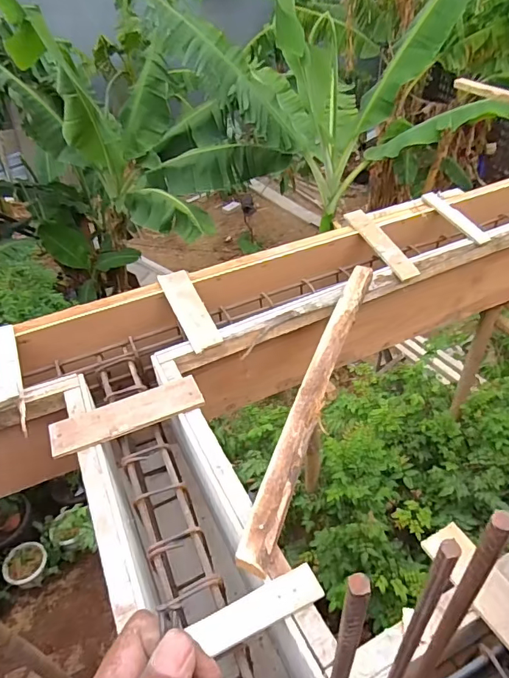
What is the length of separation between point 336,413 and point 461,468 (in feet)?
2.173

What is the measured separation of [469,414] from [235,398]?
140.9 cm

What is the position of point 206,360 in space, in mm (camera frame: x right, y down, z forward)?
(-131, 59, 1253)

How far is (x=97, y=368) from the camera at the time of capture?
4.129 feet

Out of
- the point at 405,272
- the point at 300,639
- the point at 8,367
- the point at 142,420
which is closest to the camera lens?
the point at 300,639

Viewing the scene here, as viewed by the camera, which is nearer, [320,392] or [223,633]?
[223,633]

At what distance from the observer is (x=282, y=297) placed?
149.3 cm

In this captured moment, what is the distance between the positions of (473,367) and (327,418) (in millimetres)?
816

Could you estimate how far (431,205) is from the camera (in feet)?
5.182

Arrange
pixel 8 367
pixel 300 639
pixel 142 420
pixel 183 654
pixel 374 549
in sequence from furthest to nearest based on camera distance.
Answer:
pixel 374 549, pixel 8 367, pixel 142 420, pixel 300 639, pixel 183 654

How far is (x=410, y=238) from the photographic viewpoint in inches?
64.34

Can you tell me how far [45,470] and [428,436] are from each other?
1735 mm

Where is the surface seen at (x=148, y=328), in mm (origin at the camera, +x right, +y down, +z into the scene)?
(-312, -31, 1365)

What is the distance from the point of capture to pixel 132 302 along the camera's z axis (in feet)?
4.359

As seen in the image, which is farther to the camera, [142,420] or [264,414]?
[264,414]

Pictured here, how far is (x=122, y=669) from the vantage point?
9.22 inches

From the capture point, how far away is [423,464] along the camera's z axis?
94.28 inches

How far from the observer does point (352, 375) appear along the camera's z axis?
2.605 metres

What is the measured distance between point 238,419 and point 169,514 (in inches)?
63.86

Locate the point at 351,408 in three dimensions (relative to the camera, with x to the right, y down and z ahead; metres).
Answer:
(0.503, 0.364, 2.411)

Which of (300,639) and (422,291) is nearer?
(300,639)

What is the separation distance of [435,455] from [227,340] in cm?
157.9

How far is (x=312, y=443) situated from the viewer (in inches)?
80.21
